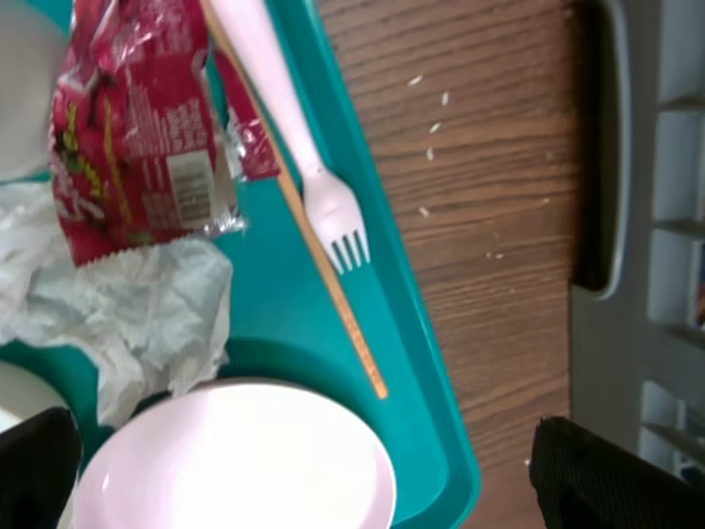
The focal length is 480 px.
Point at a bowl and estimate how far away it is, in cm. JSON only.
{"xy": [251, 456], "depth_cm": 28.7}
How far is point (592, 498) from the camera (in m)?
0.077
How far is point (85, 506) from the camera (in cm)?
26.5
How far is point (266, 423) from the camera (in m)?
0.280
